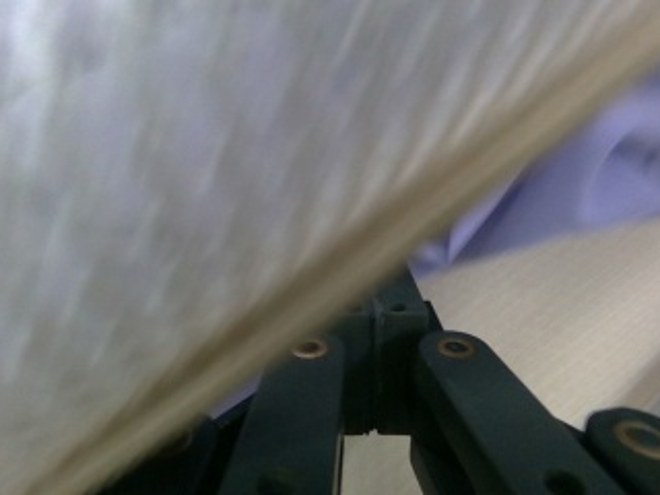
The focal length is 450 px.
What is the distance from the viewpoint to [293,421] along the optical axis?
5.7 cm

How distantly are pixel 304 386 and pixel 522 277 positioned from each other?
0.075 meters

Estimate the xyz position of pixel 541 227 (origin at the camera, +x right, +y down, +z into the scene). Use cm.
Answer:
(5.5, -0.5, 11.8)

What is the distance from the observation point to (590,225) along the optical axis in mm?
120

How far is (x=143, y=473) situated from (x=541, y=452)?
0.153ft

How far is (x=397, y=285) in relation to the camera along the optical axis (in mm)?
89

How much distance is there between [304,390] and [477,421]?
0.023 metres

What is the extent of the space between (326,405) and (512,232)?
78mm

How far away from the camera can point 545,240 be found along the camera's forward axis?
0.119 meters

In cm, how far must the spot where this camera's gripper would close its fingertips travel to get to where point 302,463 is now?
6.6

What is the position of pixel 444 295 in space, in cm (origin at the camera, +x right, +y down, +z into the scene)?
(2.7, 1.1, 10.7)

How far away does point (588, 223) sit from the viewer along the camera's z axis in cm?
11.9

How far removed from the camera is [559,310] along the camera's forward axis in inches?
4.86

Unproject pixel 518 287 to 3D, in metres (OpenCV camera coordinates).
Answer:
(0.050, 0.011, 0.121)

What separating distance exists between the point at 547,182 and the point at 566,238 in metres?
0.016

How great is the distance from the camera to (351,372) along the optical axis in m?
0.081

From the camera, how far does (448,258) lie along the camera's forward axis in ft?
0.360

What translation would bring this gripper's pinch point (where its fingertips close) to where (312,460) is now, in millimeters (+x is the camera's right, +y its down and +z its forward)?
(-7, 17, -63)

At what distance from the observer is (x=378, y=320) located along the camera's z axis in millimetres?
80
